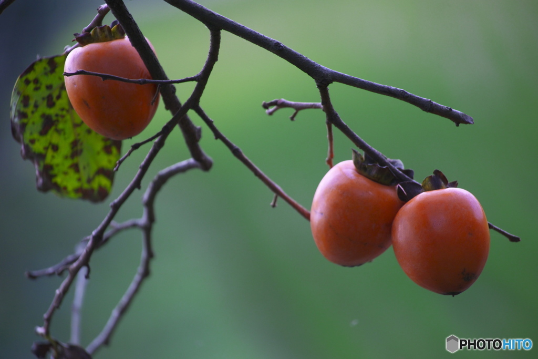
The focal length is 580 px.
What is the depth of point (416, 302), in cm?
57.2
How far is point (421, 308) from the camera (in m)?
0.568
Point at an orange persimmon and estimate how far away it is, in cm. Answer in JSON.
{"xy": [352, 216], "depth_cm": 33.5}
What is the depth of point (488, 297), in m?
0.557
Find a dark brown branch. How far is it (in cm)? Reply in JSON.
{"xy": [146, 162], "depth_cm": 34.5}
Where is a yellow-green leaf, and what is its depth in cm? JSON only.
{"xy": [60, 135], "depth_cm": 39.8}
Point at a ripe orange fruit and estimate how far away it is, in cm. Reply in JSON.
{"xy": [111, 94], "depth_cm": 31.8}
